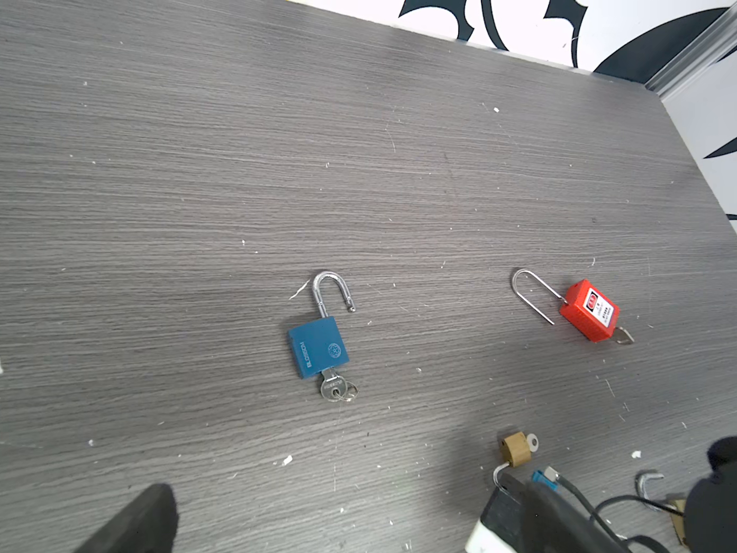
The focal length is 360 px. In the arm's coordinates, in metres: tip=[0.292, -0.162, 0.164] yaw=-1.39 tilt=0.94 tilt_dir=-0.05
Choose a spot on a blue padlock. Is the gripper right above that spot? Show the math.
Blue padlock: at (318, 345)
Where the gripper would land: (268, 495)
Gap right in the picture ≈ 0.026 m
Gap up in the picture ≈ 0.091 m
Picture right, in the arm's axes = (cos(yaw), sin(yaw)) = (cos(-1.39), sin(-1.39)) = (0.180, -0.984)
Picture up, in the arm's axes = (-sin(yaw), cos(yaw)) = (0.984, 0.180)
Move = gap right * picture right + gap up * picture up = 0.026 * (0.180, -0.984) + 0.091 * (0.984, 0.180) = (0.094, -0.009) m
Target = tip + move = (0.292, -0.162) + (0.094, -0.009) = (0.386, -0.171) m
Distance to move = sqrt(0.094^2 + (-0.009)^2) = 0.094 m
Lined up (within 0.02 m)? 0.094 >= 0.02, so no
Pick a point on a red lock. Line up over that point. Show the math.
Red lock: at (590, 311)
Where the gripper would land: (268, 495)
Gap right in the picture ≈ 0.293 m
Gap up in the picture ≈ 0.146 m
Picture right, in the arm's axes = (cos(yaw), sin(yaw)) = (cos(-1.39), sin(-1.39)) = (0.180, -0.984)
Picture up, in the arm's axes = (-sin(yaw), cos(yaw)) = (0.984, 0.180)
Move = gap right * picture right + gap up * picture up = 0.293 * (0.180, -0.984) + 0.146 * (0.984, 0.180) = (0.196, -0.262) m
Target = tip + move = (0.292, -0.162) + (0.196, -0.262) = (0.488, -0.424) m
Distance to move = sqrt(0.196^2 + (-0.262)^2) = 0.327 m
Lined up to begin with (within 0.02 m)? 0.327 >= 0.02, so no
